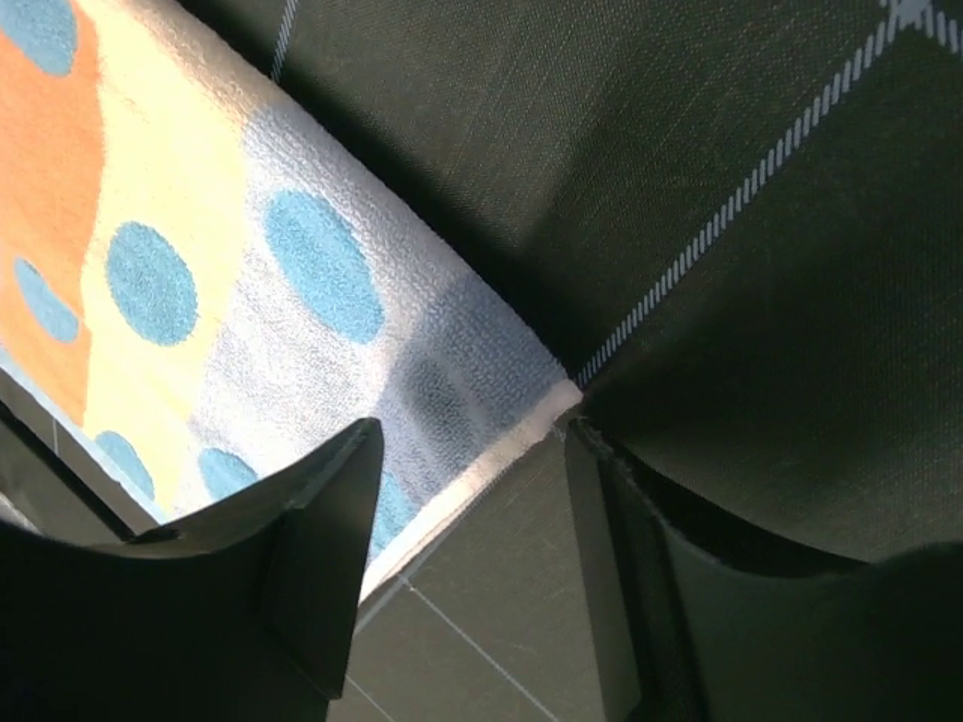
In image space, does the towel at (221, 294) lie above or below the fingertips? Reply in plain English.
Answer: The towel at (221, 294) appears above the fingertips in the camera image.
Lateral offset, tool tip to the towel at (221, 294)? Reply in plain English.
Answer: Best guess: 8.0 cm left.
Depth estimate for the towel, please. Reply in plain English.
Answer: 18.4 cm or so.
